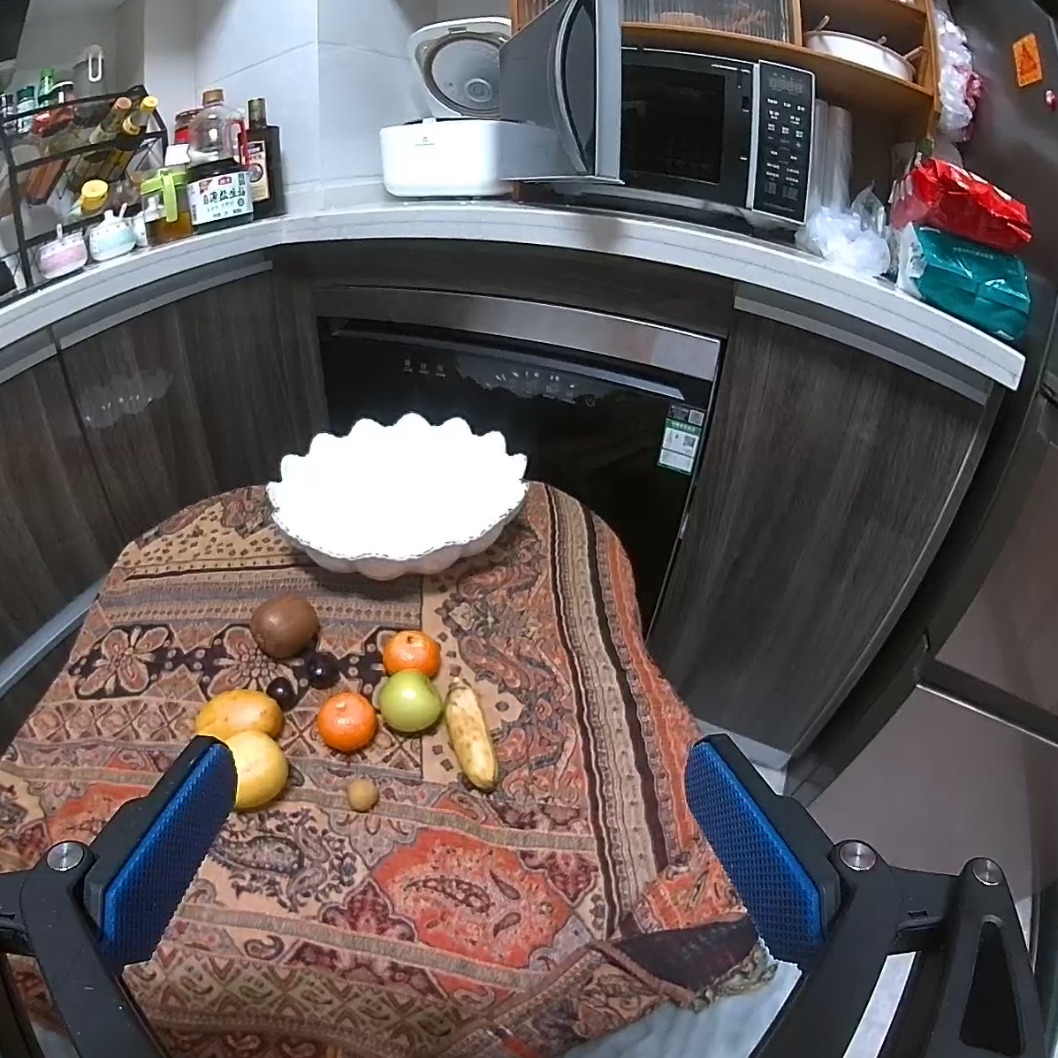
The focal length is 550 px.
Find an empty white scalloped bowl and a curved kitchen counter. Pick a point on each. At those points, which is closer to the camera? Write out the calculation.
Empty white scalloped bowl: pixel (399, 502), depth ≈ 64.6 cm
Curved kitchen counter: pixel (541, 237), depth ≈ 50.7 cm
Depths: 50.7 < 64.6
Answer: curved kitchen counter
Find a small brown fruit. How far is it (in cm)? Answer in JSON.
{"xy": [361, 795], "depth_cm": 36.4}
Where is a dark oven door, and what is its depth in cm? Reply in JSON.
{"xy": [523, 396], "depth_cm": 68.1}
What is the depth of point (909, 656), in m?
0.510
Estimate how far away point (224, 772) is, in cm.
10.1
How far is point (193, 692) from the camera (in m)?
0.444
